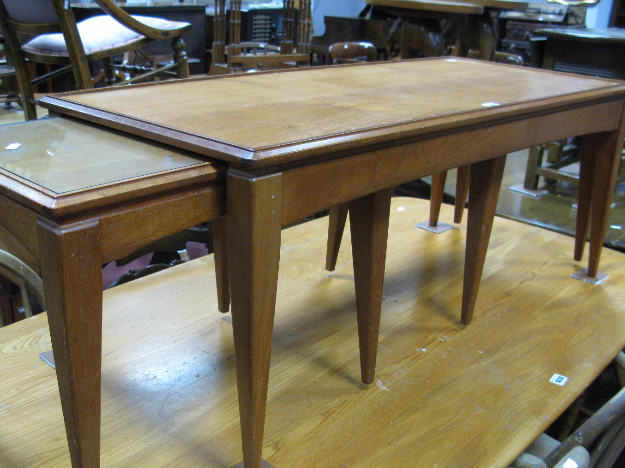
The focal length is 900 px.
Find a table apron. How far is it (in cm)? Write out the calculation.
Position in the image: (430, 156)
Opposite edges: (282, 195), (619, 109)
Size in pixels = √((619 − 282)² + (195 − 109)²) = 348 px
Physical size ≈ 48.7 cm
Depth = focal length × physical size / size in pixels = 900 × 48.7 / 348 = 125.9 cm
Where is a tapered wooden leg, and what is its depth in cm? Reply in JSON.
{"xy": [253, 298], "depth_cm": 108.7}
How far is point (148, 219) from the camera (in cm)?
102.3
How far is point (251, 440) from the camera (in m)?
1.14
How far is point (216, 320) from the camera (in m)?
1.61
